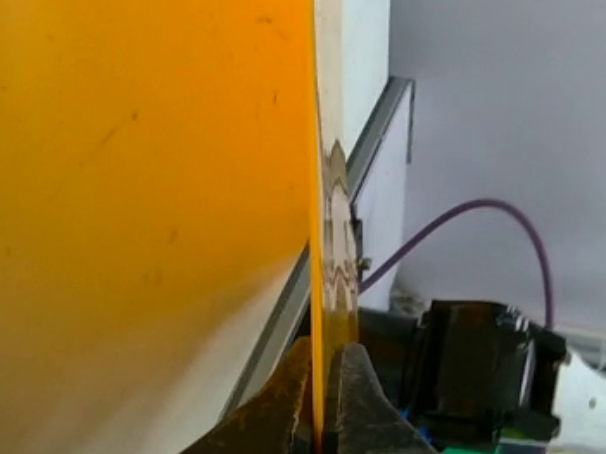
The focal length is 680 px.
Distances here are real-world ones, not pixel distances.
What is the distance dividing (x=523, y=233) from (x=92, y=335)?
1.886 feet

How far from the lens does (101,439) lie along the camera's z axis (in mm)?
208

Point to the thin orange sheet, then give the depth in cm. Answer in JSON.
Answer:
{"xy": [78, 152], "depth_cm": 18.0}

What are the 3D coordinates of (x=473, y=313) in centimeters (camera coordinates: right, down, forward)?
(10.1, 5.1, 39.2)

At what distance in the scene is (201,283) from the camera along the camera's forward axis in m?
0.261

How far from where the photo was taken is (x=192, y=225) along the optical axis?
0.812 ft

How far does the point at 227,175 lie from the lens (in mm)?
270

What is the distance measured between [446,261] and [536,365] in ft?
1.168

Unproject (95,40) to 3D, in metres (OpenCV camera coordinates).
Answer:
(-0.052, -0.047, 0.180)

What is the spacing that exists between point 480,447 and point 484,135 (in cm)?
34.8

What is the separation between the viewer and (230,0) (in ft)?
0.820

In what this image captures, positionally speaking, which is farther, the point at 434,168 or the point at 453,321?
the point at 434,168

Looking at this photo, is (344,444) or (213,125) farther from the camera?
(213,125)

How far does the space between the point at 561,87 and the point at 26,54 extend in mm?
523

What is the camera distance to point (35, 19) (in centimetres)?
15.9

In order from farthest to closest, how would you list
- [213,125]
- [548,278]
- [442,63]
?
1. [548,278]
2. [442,63]
3. [213,125]

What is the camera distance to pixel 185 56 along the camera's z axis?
225 millimetres

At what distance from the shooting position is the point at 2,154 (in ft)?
0.507
